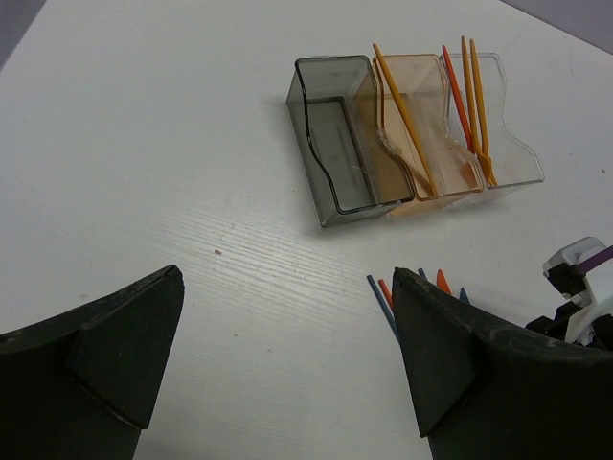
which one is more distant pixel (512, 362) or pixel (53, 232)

Pixel (53, 232) is the farther one.

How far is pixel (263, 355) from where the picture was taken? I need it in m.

It's 0.347 m away.

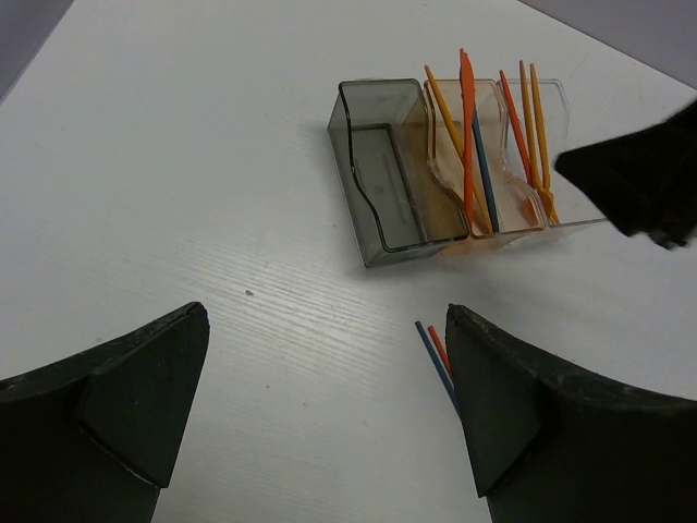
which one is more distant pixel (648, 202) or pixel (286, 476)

Pixel (286, 476) is the farther one.

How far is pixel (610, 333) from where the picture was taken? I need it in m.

It's 0.448 m away.

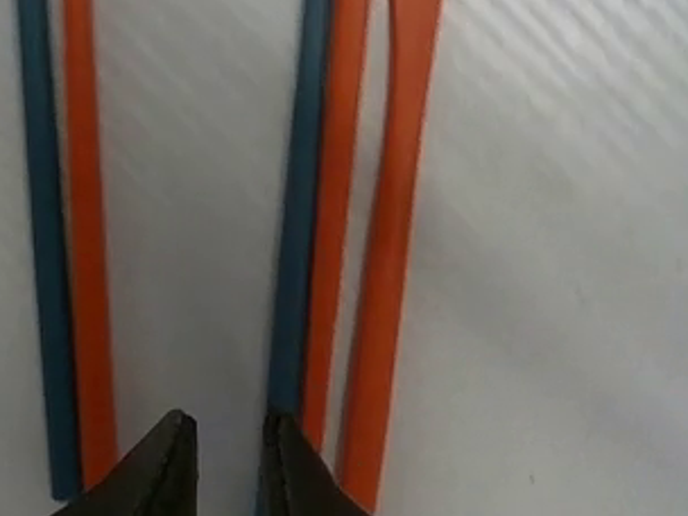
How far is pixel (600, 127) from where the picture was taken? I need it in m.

It's 0.170 m away.

